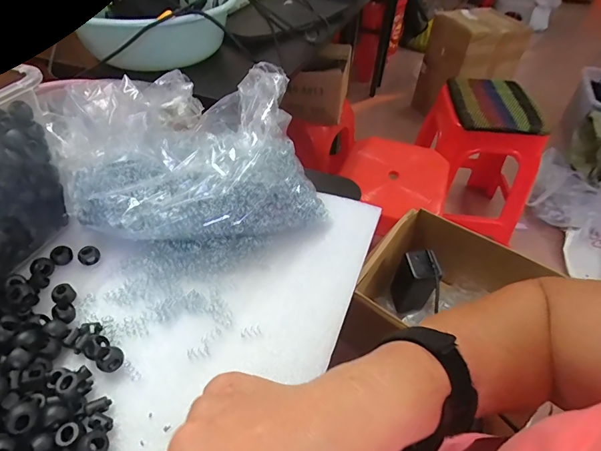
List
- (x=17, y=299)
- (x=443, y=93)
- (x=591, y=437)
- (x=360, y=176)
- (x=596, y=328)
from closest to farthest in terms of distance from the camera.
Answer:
(x=591, y=437)
(x=596, y=328)
(x=17, y=299)
(x=360, y=176)
(x=443, y=93)

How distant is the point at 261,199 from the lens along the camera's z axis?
348mm

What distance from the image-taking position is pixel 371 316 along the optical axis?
0.526 meters

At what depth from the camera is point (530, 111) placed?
1039 mm

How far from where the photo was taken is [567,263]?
1373 millimetres

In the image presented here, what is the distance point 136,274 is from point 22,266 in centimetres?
10.2

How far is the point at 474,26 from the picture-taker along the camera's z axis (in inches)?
61.45

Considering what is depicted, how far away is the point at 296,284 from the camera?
1.134ft

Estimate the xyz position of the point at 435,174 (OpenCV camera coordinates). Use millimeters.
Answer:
(332, -125, 932)

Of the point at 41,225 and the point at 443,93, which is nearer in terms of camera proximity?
the point at 41,225

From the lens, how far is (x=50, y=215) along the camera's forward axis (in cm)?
35.4

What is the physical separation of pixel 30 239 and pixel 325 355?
284 millimetres

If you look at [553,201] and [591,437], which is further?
[553,201]

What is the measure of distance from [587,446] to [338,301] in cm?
18.7

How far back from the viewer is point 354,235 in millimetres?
385

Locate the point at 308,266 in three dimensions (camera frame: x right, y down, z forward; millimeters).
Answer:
(8, 39, 360)

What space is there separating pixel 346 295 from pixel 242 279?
94 mm

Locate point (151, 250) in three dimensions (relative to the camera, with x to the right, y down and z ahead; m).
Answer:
(-0.138, 0.023, 0.352)

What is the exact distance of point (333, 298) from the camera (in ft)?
1.105

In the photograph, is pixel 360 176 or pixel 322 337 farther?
pixel 360 176

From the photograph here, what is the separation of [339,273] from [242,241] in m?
0.096

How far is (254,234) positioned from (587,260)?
149.0cm

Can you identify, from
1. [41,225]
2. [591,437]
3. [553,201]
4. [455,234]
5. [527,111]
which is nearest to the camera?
[591,437]
